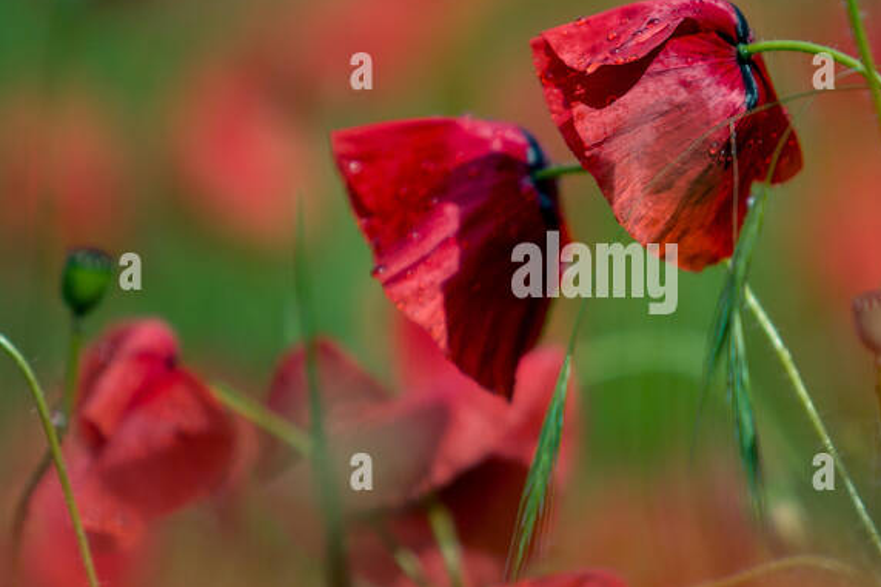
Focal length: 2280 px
Longest visible extent of the wilting poppy petal at (455,233)?
(A) 4.7cm
(B) 7.7cm
A
At what distance from the camera does the curved stem at (59,475) appear?
(A) 28.1cm
(B) 39.9cm
(C) 56.7cm
B
